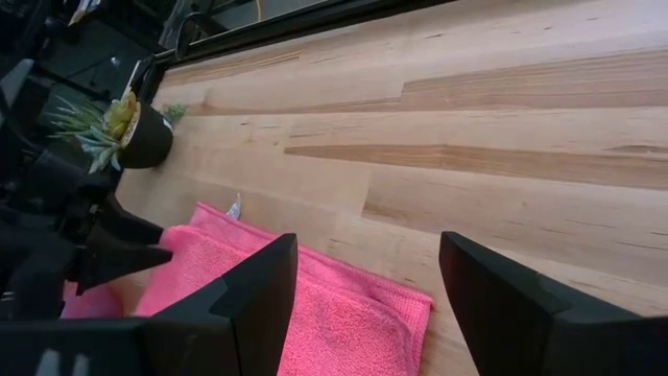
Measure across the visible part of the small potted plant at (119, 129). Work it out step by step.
Physical span: about 9.1 cm
Edges: (117, 100), (123, 166)
Span in the image = sqrt((123 - 117)^2 + (166 - 100)^2) = 66 px
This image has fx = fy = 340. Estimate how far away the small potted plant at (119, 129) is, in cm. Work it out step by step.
Distance from the camera = focal length * physical span / span in the image = 340 * 9.1 / 66 = 46.9 cm
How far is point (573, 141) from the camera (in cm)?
18.9
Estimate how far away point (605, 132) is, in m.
0.181
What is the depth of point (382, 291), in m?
0.228
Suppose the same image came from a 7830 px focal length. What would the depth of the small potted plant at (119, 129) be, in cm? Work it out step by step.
Distance from the camera = focal length * physical span / span in the image = 7830 * 9.1 / 66 = 1079.6 cm
